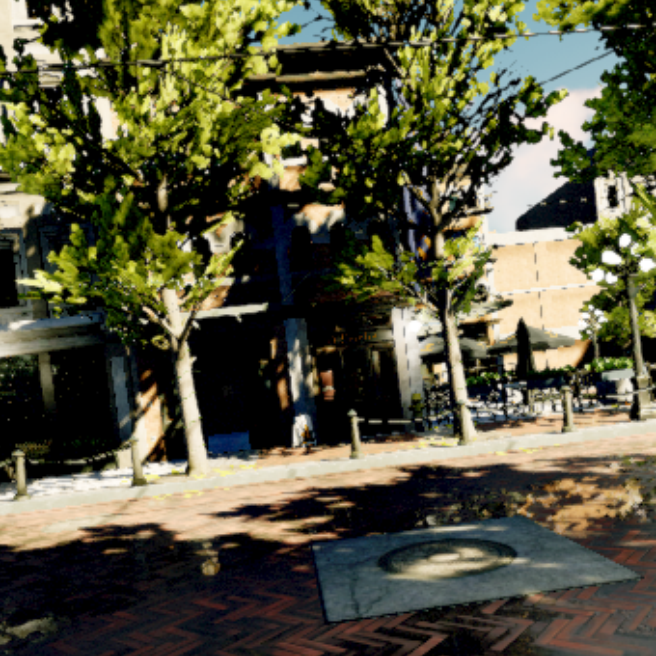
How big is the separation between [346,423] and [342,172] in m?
6.10

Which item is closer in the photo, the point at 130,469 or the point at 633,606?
the point at 633,606

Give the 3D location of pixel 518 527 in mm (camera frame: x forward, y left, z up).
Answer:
(5386, -1718, -1820)

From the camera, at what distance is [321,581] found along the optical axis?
4.46m

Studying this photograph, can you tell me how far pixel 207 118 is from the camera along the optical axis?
10.4m

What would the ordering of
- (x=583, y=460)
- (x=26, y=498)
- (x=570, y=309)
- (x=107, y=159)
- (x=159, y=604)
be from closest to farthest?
(x=159, y=604) → (x=583, y=460) → (x=26, y=498) → (x=107, y=159) → (x=570, y=309)

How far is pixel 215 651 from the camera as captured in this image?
3.43 m

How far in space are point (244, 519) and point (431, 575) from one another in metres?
3.48

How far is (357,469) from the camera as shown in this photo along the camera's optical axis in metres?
10.6

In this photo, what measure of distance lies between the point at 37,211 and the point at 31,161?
4.71 m

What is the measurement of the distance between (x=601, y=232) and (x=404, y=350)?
16706mm

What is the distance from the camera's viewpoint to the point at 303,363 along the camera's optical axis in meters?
15.6

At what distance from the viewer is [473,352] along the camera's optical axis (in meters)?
18.2

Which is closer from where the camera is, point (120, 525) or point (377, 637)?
point (377, 637)

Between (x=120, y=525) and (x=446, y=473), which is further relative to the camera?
(x=446, y=473)

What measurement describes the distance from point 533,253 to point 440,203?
2547 centimetres

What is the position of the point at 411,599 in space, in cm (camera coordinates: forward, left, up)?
(388, -55, -180)

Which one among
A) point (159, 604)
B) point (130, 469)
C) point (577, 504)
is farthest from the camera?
point (130, 469)

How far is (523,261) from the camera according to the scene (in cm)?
3634

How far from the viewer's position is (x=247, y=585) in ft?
15.2

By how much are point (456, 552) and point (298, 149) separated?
13.3 m

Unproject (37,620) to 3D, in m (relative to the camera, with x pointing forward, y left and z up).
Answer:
(4.36, 2.16, -2.18)

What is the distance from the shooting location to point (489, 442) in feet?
36.2
